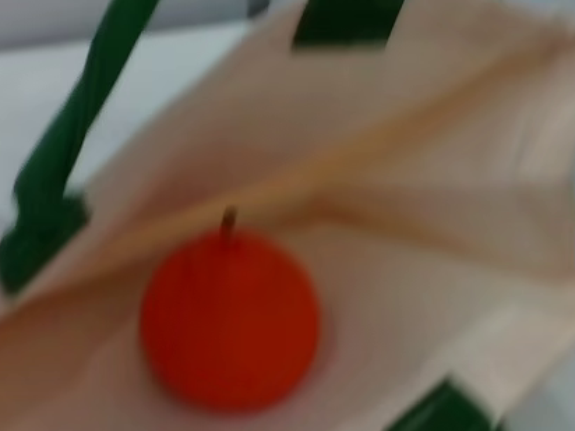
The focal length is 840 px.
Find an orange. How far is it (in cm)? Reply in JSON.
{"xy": [229, 320], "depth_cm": 37.9}
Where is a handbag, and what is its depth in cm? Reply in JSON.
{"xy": [450, 123], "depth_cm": 39.3}
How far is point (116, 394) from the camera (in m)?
0.409
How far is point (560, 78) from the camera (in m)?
0.358
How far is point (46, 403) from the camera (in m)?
0.406
